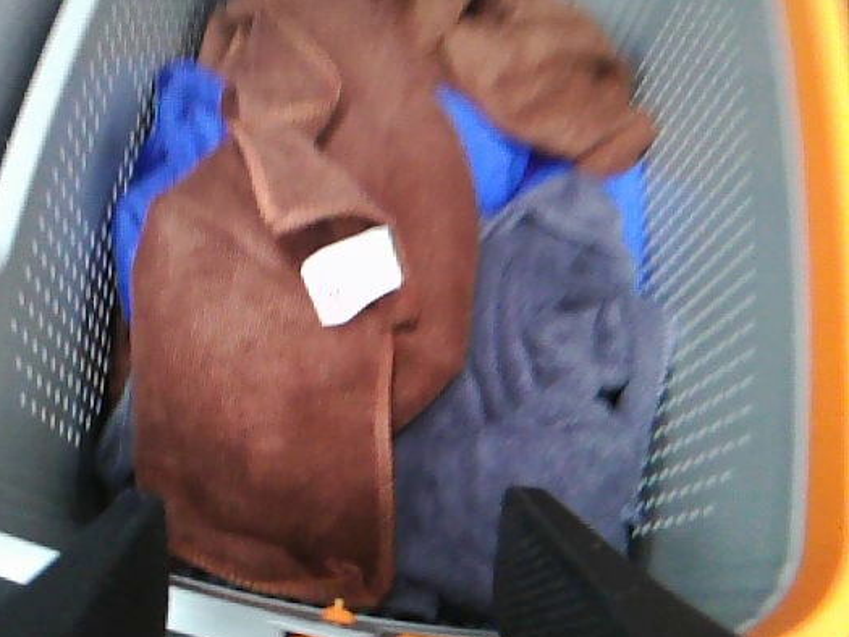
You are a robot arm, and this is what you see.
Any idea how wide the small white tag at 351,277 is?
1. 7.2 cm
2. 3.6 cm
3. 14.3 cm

2

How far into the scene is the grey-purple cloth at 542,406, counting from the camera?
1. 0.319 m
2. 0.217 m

1

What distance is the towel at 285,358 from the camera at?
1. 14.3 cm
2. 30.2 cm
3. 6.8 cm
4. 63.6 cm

2

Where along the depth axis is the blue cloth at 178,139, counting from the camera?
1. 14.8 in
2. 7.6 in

1

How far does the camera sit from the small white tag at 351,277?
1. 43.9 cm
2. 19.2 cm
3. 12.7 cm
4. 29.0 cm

4

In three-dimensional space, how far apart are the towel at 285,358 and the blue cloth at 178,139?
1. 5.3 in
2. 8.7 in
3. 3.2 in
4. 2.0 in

1

